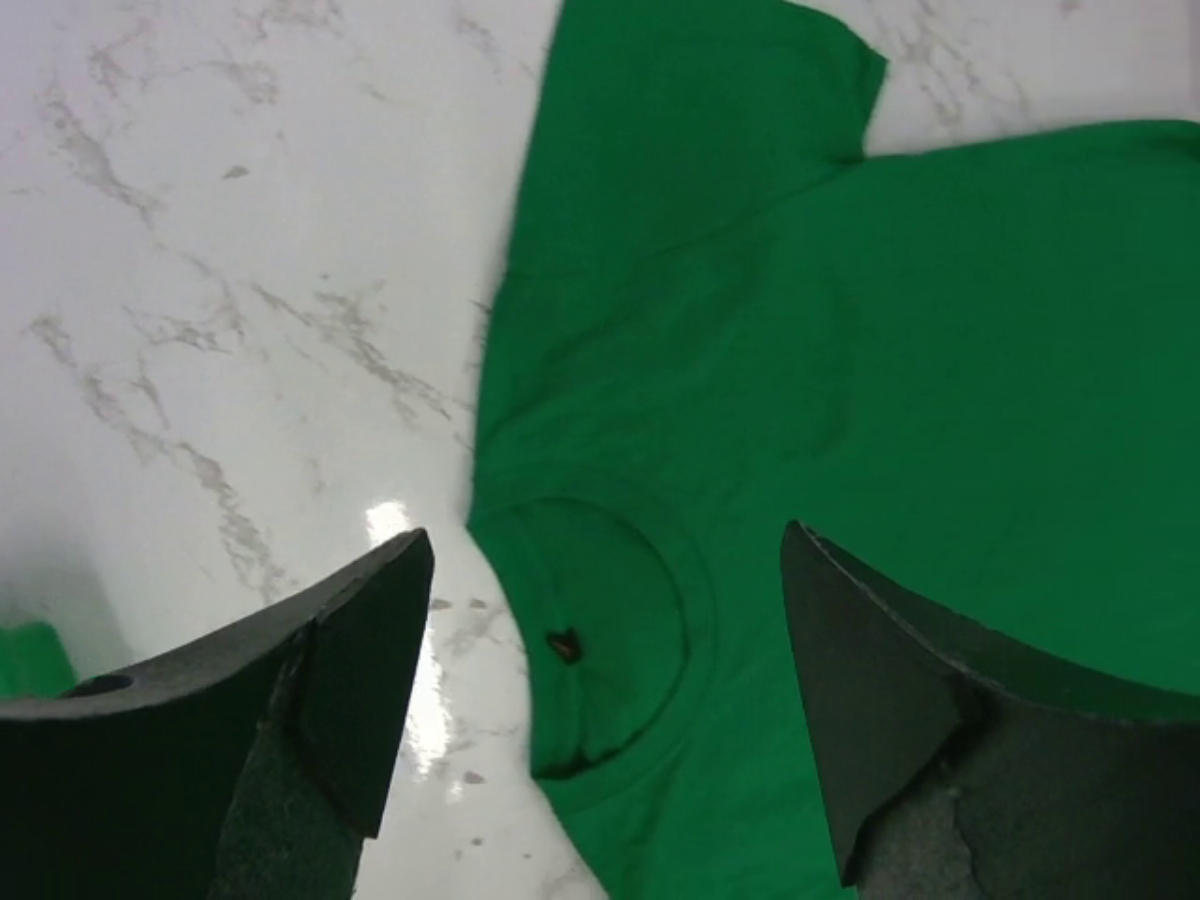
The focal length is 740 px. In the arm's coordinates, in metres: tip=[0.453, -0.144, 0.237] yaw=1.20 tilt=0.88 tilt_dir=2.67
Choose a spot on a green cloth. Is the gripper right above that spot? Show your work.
Green cloth: pixel (927, 357)
Where the gripper would land: (556, 490)
Error right in the image ≈ 0.198 m
Error up in the image ≈ 0.070 m
Image right, in the arm's axes = (cos(yaw), sin(yaw)) = (cos(1.20), sin(1.20)) = (0.362, 0.932)
Image up, in the arm's axes = (-sin(yaw), cos(yaw)) = (-0.932, 0.362)
Move = error right × image right + error up × image up = 0.198 × (0.362, 0.932) + 0.070 × (-0.932, 0.362) = (0.006, 0.210) m
Target = tip + move = (0.453, -0.144) + (0.006, 0.210) = (0.459, 0.066) m
Distance to move = √(0.006² + 0.210²) = 0.210 m
Lined up (within 0.02 m)? 0.210 ≥ 0.02, so no
